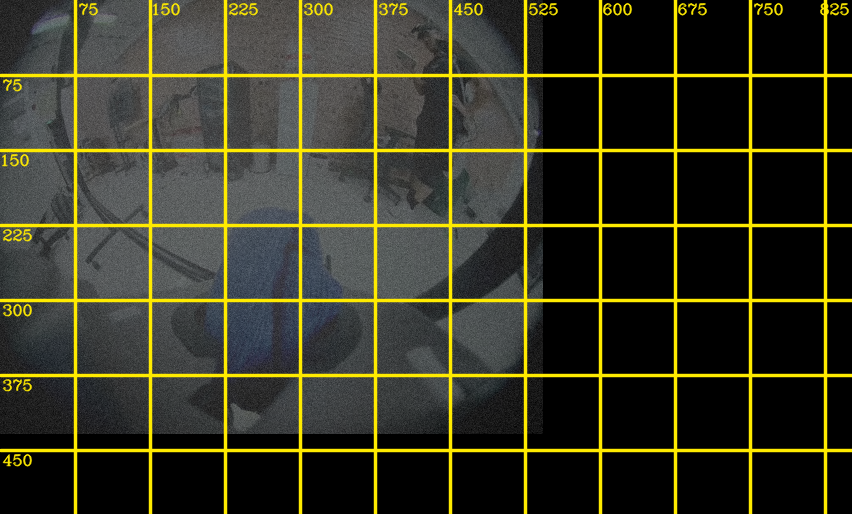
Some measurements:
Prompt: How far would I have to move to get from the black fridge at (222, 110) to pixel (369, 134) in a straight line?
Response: 121.3 centimeters

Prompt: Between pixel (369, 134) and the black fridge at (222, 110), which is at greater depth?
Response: The black fridge at (222, 110)

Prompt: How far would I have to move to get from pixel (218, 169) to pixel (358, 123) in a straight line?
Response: 155.6 centimeters

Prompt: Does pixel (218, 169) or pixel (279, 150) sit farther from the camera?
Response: Pixel (218, 169)

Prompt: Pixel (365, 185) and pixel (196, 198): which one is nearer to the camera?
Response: Pixel (196, 198)

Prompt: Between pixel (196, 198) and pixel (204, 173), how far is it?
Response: 46.7 centimeters

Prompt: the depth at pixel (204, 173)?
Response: 124.0 centimeters

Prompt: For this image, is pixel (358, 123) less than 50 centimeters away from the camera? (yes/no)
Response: No

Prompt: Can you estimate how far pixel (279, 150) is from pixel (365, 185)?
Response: 96.8 centimeters

